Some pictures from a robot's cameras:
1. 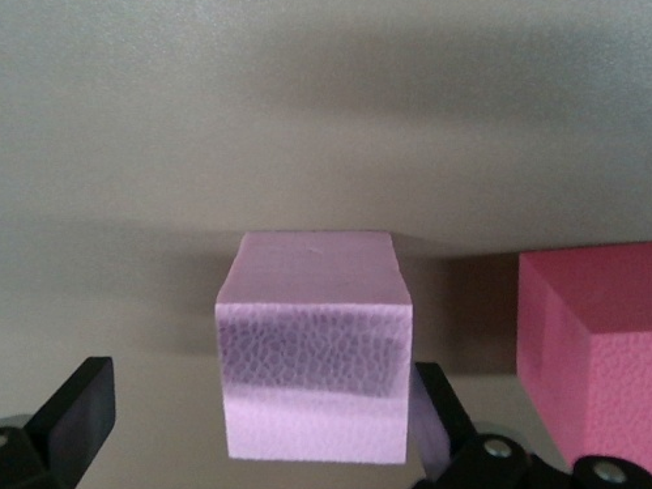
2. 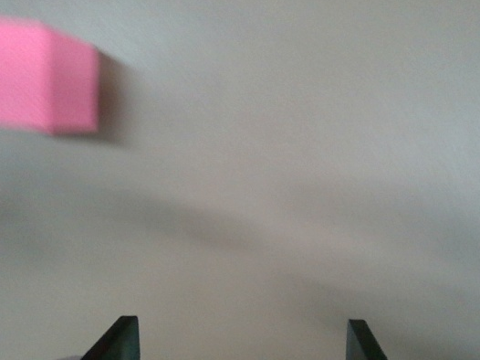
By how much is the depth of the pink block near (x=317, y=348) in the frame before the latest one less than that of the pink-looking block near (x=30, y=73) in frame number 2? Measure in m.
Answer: 0.058 m
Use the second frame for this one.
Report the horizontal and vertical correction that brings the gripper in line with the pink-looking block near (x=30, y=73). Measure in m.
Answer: left 0.130 m, up 0.135 m
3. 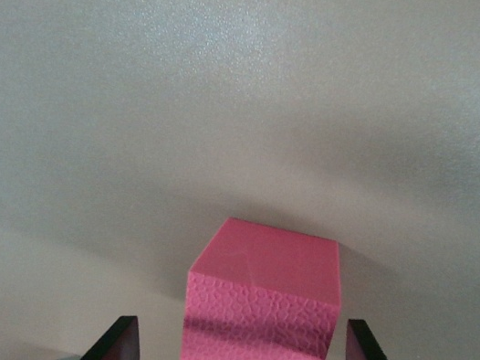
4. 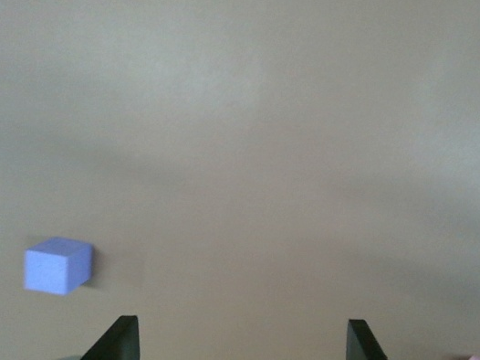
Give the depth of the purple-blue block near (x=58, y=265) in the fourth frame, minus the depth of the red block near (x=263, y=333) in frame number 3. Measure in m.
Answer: 0.340 m
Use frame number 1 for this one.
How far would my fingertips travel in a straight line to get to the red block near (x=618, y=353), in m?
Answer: 0.110 m
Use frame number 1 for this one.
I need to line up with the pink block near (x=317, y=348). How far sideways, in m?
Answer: right 0.017 m
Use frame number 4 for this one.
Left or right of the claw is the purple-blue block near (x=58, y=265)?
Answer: left
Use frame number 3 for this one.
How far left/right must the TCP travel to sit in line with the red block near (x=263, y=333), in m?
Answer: right 0.009 m
